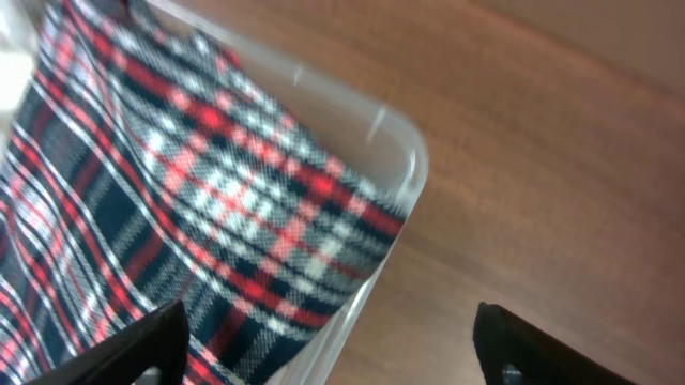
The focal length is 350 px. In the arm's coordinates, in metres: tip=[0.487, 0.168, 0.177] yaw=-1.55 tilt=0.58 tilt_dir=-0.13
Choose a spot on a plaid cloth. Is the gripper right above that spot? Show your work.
Plaid cloth: at (196, 139)
Where the gripper would land: (324, 286)
Error right in the image: about -0.066 m
Error up in the image: about 0.070 m
Image right, in the arm's axes = (cos(yaw), sin(yaw)) = (cos(-1.55), sin(-1.55)) = (0.021, -1.000)
Image up, in the arm's axes = (-sin(yaw), cos(yaw)) = (1.000, 0.021)
Move = error right * image right + error up * image up = -0.066 * (0.021, -1.000) + 0.070 * (1.000, 0.021) = (0.069, 0.067) m
Goal = tip + move = (0.487, 0.168) + (0.069, 0.067) = (0.556, 0.235) m
Distance to move = sqrt(0.069^2 + 0.067^2) = 0.096 m
Lined up (within 0.02 m)? 0.096 >= 0.02, so no
